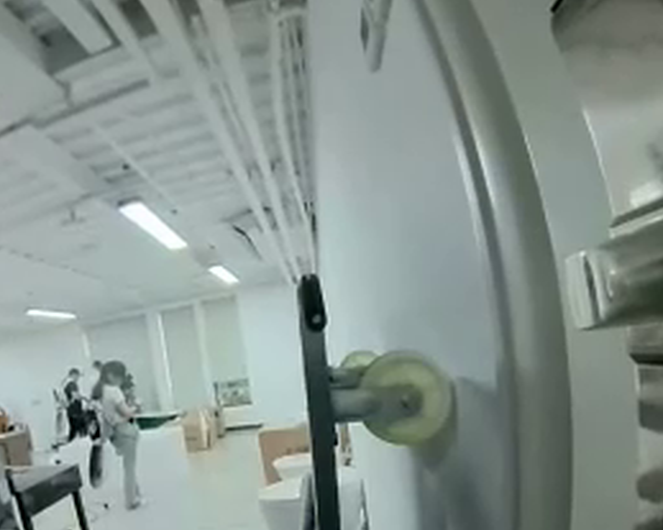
From the camera, how far is the point at (116, 142)? [inches] -> About 88.5 inches from the camera.
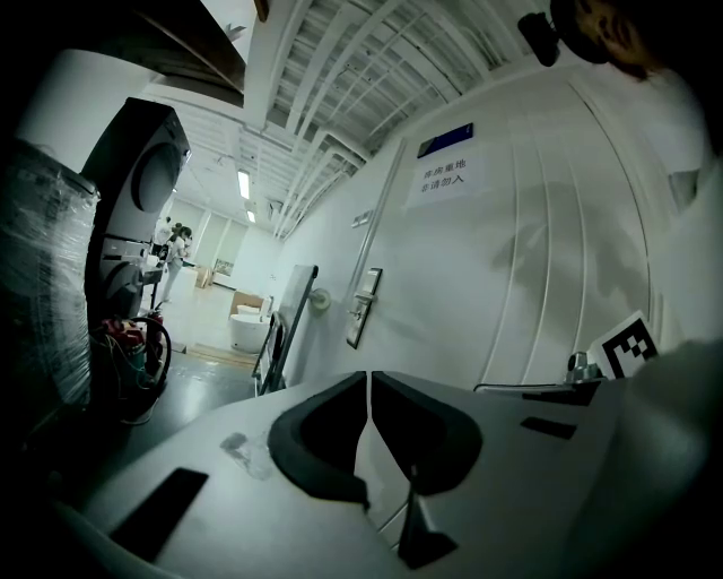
From the camera, how far is the point at (385, 184)? [inches] -> About 33.5 inches from the camera.
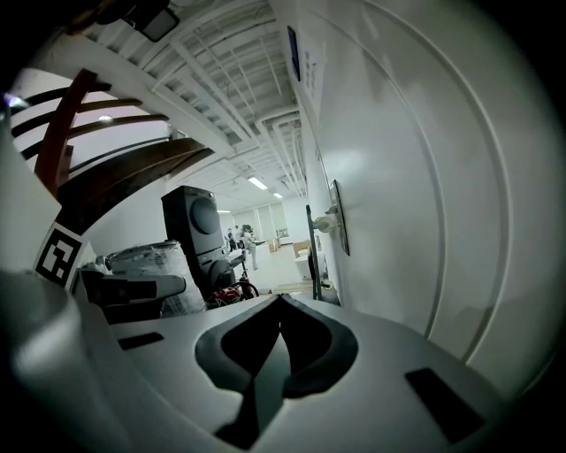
From the camera, how far is the point at (261, 212)? [inches] -> About 278.9 inches from the camera.
